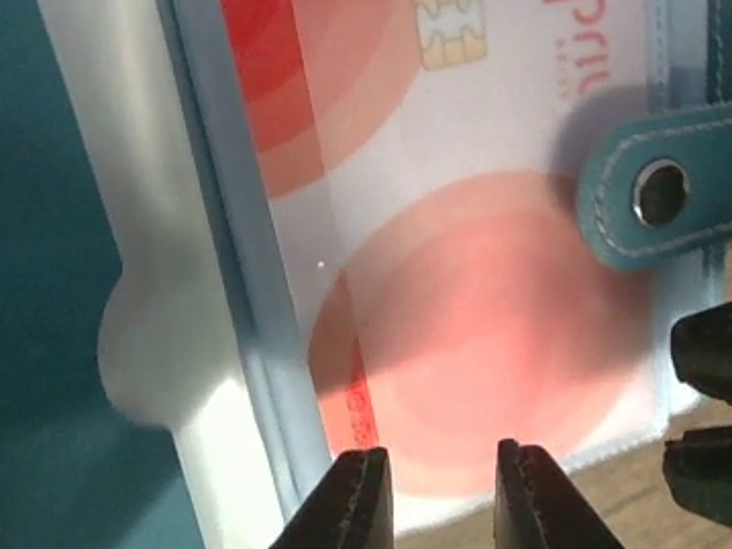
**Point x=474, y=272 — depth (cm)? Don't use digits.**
eleven centimetres

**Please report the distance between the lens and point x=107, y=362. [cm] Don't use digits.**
ten centimetres

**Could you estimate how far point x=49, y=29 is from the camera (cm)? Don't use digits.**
eight centimetres

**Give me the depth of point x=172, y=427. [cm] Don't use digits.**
ten centimetres

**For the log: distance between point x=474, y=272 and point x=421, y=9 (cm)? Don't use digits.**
four centimetres

